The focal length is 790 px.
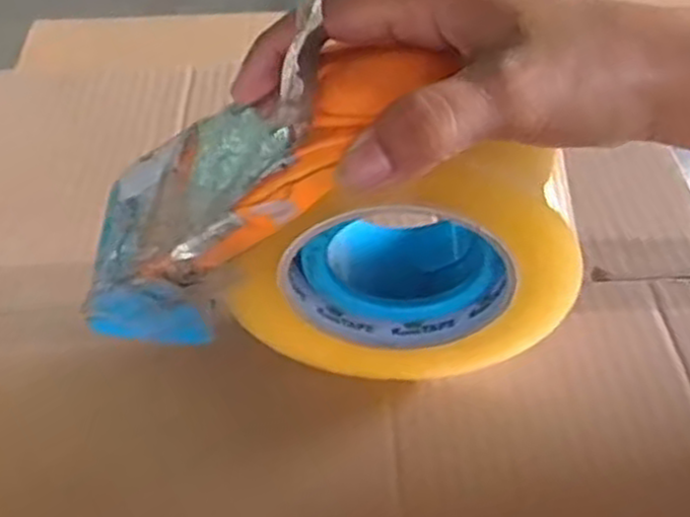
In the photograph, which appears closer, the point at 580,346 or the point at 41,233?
the point at 580,346

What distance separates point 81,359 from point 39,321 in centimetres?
3.2

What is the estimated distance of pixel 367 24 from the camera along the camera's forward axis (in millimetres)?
246

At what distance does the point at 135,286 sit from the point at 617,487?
7.39 inches

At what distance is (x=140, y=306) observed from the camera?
0.897 ft

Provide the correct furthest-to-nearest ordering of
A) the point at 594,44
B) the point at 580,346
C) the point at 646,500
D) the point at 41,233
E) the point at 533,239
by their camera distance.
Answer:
1. the point at 41,233
2. the point at 580,346
3. the point at 646,500
4. the point at 533,239
5. the point at 594,44

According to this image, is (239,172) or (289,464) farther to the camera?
(289,464)

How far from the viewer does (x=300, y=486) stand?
0.967ft

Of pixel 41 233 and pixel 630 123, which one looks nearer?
pixel 630 123

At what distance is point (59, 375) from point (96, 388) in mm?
19

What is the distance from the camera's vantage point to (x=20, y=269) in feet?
1.219

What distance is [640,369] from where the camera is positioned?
0.319 metres

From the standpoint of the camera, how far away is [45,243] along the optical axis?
381 millimetres

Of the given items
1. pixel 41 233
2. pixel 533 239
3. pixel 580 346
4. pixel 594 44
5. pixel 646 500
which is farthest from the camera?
pixel 41 233

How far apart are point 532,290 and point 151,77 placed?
0.298 meters

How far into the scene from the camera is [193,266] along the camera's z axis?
25.9 cm

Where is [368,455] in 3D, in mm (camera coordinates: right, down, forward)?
(9, 75, 301)

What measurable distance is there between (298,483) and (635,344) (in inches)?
5.90

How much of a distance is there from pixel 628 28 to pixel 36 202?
30.2 cm

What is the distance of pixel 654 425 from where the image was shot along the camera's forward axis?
0.990 feet

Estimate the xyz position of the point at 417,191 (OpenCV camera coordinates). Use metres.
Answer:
(0.022, -0.020, 0.237)

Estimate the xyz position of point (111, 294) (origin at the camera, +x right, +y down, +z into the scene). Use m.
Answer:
(-0.079, 0.012, 0.271)

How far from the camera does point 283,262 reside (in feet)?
0.873
